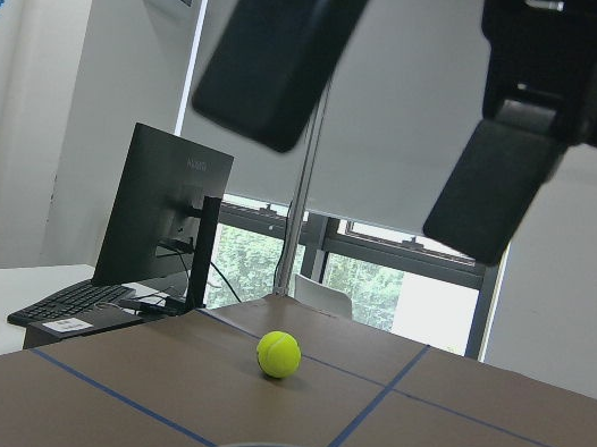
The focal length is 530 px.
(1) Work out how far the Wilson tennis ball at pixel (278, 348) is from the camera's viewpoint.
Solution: It's roughly 78.6 cm from the lens.
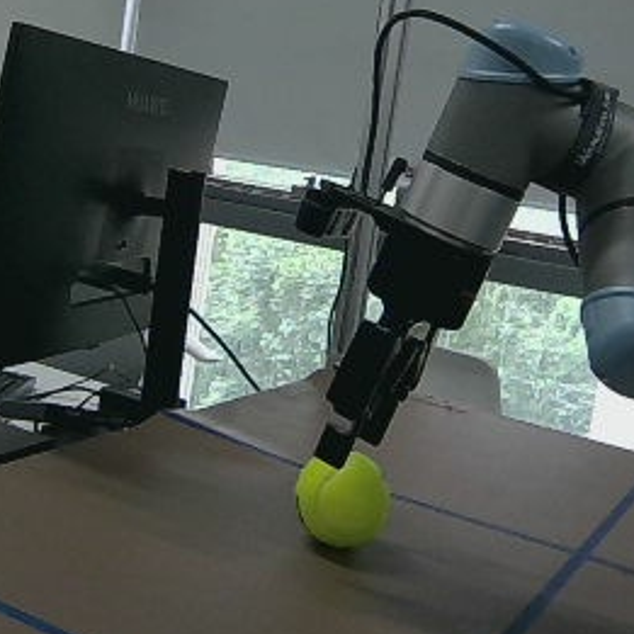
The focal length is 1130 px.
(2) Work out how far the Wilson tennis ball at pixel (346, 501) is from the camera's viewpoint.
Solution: It's roughly 78.4 cm from the lens.
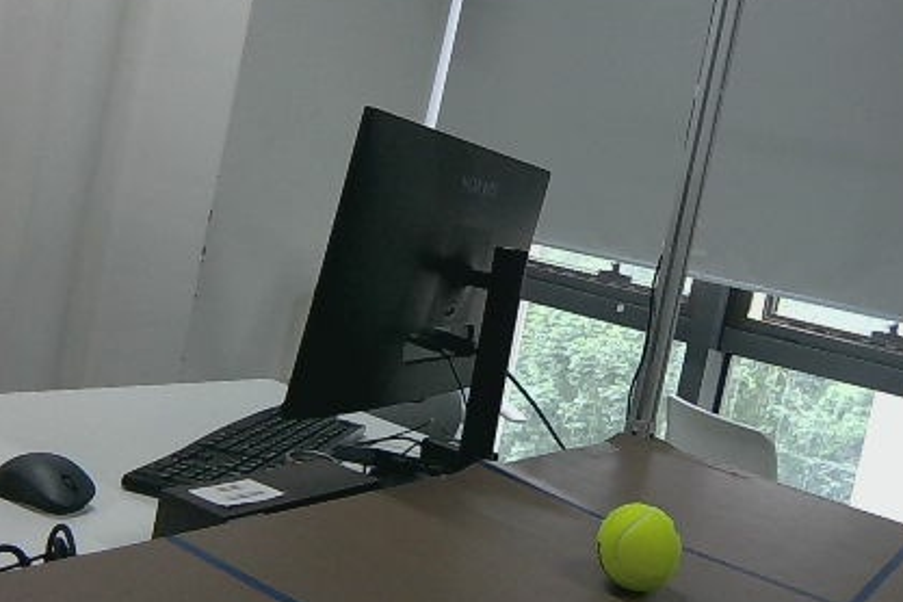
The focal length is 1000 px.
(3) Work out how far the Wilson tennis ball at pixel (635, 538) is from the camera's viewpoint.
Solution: It's roughly 78.5 cm from the lens.
